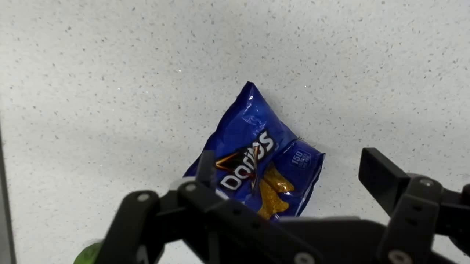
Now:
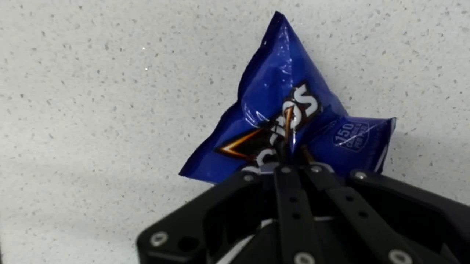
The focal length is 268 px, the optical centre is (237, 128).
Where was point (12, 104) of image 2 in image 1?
[26, 112]
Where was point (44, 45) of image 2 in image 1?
[53, 73]
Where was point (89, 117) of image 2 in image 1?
[87, 125]
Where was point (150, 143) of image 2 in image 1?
[133, 146]
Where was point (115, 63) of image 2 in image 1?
[108, 90]
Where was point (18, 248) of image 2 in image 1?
[26, 216]
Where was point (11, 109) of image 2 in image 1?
[24, 116]
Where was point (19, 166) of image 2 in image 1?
[30, 157]
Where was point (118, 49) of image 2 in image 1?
[111, 80]
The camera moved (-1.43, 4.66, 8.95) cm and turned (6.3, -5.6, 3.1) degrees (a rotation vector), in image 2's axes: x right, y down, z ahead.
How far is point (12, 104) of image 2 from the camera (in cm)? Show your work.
Same point in image 1: (26, 112)
Lens distortion: small
With the camera's turn undone = (26, 112) rotated by (-6.3, 5.6, -3.1) degrees = (65, 152)
Parallax in x = 65 - 12 = 53 px
Pixels from centre = 65 - 237 = -172 px
Depth = (focal length × move right - pixels from centre × move ahead) / parallax = (268 × (-1.43) - (-172) × 8.95) / 53 = (-383.24 - (-1539.4)) / 53 = 1156.16 / 53 = 21.8 cm
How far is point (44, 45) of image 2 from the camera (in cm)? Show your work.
Same point in image 1: (53, 73)
Lens distortion: small
With the camera's turn undone = (53, 73) rotated by (-6.3, 5.6, -3.1) degrees = (90, 114)
Parallax in y = 114 - 45 = 69 px
Pixels from centre = 114 - 128 = -14 px
Depth = (focal length × move down - pixels from centre × move ahead) / parallax = (268 × 4.66 - (-14) × 8.95) / 69 = (1248.88 - (-125.3)) / 69 = 1374.18 / 69 = 19.9 cm
